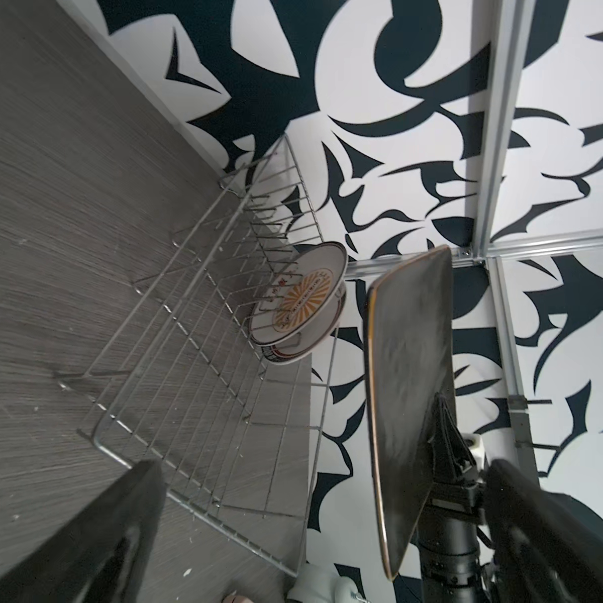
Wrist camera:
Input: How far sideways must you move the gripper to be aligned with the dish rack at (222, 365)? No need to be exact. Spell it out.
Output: Fourteen centimetres left
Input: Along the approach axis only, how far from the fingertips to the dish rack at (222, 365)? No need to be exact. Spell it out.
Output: Thirty-three centimetres
